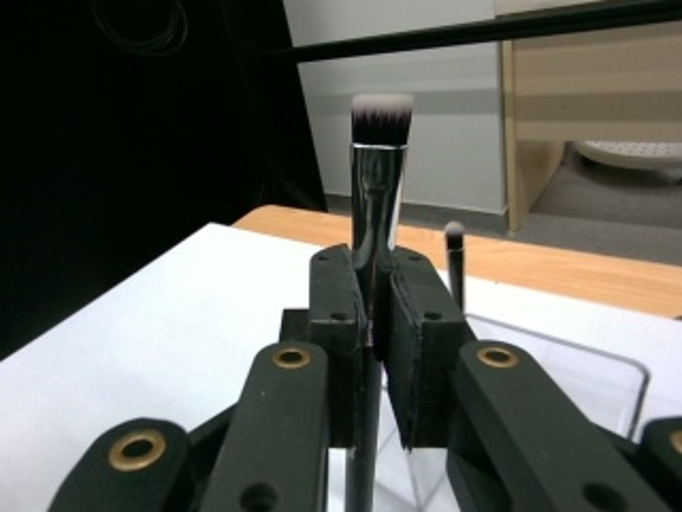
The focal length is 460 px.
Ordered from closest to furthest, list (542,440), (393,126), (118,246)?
1. (542,440)
2. (393,126)
3. (118,246)

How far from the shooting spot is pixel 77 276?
4.063 feet

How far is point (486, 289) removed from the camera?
40.5 cm

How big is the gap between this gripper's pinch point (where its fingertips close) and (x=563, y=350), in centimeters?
14.2

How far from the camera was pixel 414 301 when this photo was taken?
0.082m

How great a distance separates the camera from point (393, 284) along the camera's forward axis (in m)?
0.092

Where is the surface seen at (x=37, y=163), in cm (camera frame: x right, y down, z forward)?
(-75.0, -22.9, 110.9)

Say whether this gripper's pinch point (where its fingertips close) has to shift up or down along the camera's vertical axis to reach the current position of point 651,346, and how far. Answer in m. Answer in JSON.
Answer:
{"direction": "down", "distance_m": 0.053}

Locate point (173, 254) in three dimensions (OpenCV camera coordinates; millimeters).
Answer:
(-213, -1, 581)

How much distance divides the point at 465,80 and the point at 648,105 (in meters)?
0.463

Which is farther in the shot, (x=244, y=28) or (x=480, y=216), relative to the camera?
(x=480, y=216)

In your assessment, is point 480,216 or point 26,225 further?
point 480,216

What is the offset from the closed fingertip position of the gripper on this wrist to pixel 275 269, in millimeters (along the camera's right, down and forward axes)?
(-76, 7, 390)

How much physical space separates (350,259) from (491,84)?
54.51 inches

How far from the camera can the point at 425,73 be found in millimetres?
1403

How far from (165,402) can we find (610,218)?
4.992ft

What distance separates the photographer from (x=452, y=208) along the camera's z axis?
5.256ft

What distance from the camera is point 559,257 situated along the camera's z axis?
44.9 centimetres

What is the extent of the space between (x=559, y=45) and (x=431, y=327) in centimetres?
135.1

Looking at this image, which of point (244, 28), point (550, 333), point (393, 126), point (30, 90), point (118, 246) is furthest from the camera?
point (244, 28)

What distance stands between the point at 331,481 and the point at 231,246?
358 millimetres

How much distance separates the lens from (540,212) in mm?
1609

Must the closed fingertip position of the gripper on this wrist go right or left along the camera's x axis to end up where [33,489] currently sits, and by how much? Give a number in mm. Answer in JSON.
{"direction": "left", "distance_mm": 224}

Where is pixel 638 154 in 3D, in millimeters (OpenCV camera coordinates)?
(992, -338, 1573)

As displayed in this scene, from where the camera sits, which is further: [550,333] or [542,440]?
[550,333]

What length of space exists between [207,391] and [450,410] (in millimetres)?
326

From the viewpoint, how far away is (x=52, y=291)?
1.189 m
